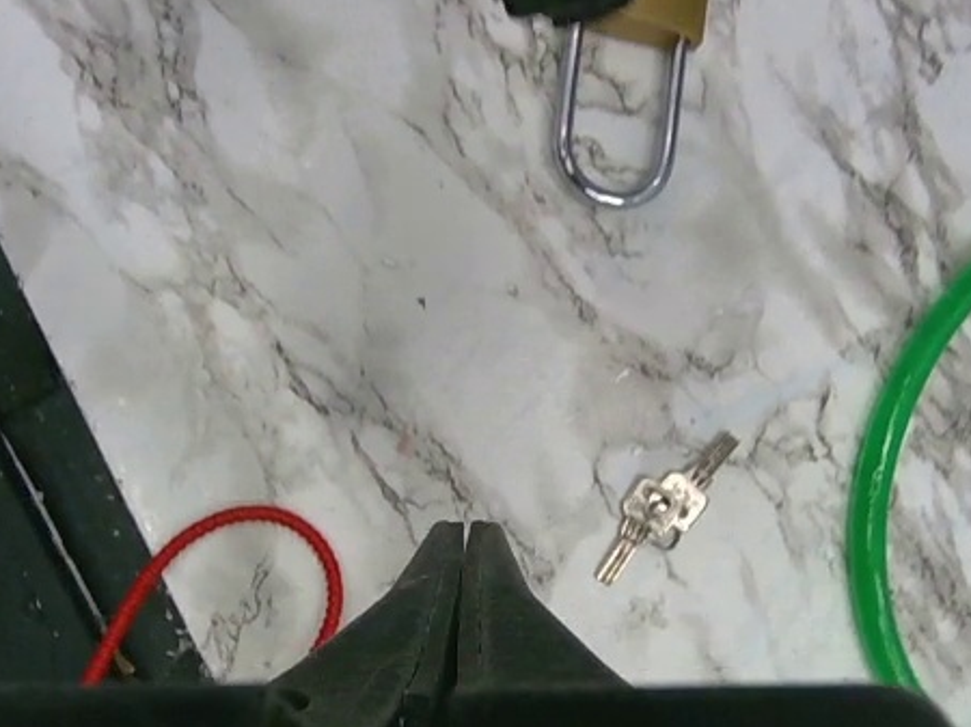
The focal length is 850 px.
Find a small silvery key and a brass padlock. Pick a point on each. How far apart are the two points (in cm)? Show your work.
Small silvery key: at (667, 503), depth ≈ 30.9 cm
Brass padlock: at (663, 16), depth ≈ 30.9 cm
Difference in the image plane ≈ 17.9 cm
Depth difference = 30.9 − 30.9 = 0.0 cm
Total distance = √(difference in the image plane² + depth difference²) = √(17.9² + 0.0²) = 17.9 cm
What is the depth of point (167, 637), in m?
0.279
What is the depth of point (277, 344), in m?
0.290
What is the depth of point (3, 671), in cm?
26.7
